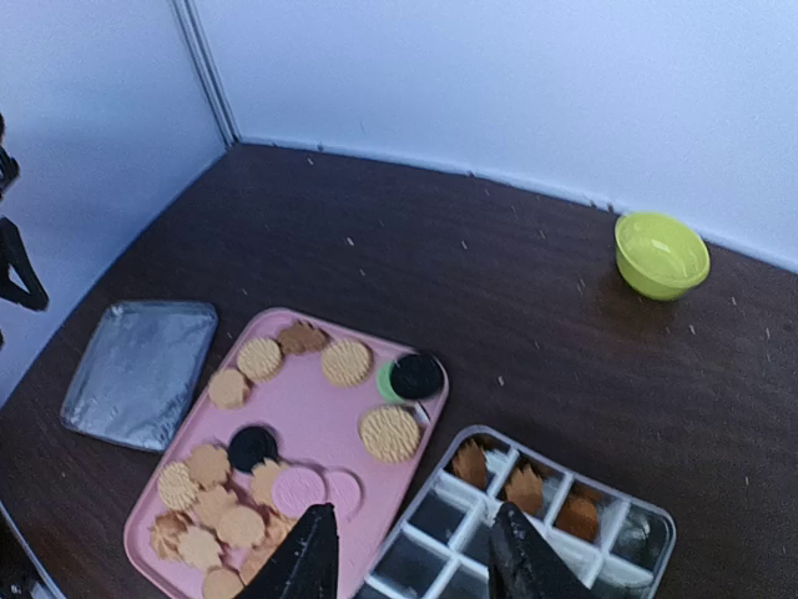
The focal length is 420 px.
Q1. Comparing the round tan cookie seen at x=389, y=429 with the pink tray seen at x=314, y=417, which one lies farther from the fingertips of the gripper?
A1. the pink tray

Q2. Moving the tan flower cookie seen at x=208, y=464 horizontally to reach the round tan cookie seen at x=389, y=429: right or left?
A2. right

